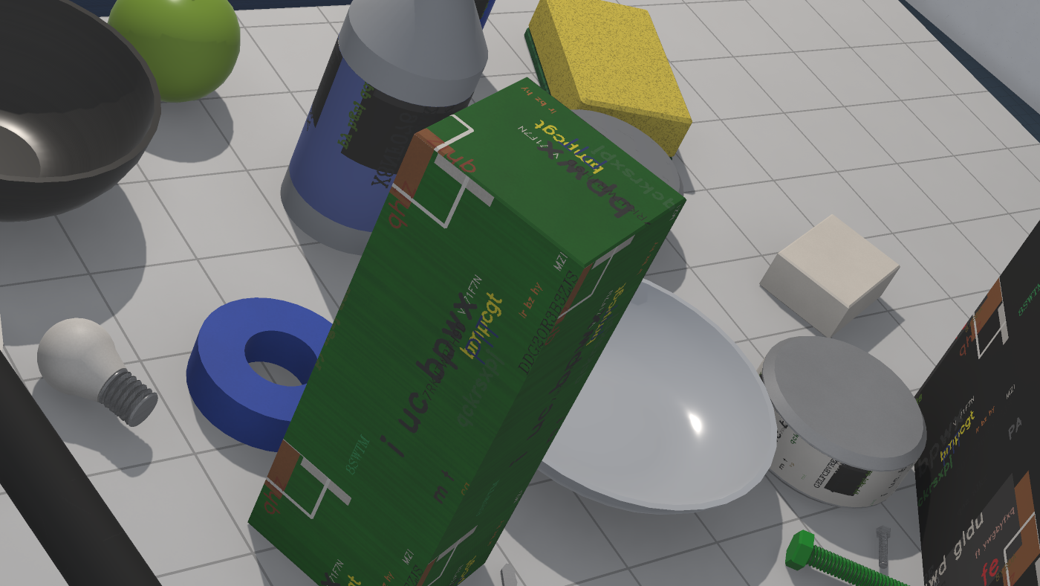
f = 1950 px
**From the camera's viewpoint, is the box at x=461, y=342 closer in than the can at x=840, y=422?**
yes

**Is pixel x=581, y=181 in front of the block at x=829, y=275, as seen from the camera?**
yes

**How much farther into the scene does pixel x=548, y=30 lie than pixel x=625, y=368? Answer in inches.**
about 6.2 inches

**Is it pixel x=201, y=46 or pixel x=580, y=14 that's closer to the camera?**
pixel x=201, y=46

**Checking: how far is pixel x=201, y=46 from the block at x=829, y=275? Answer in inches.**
about 13.3 inches

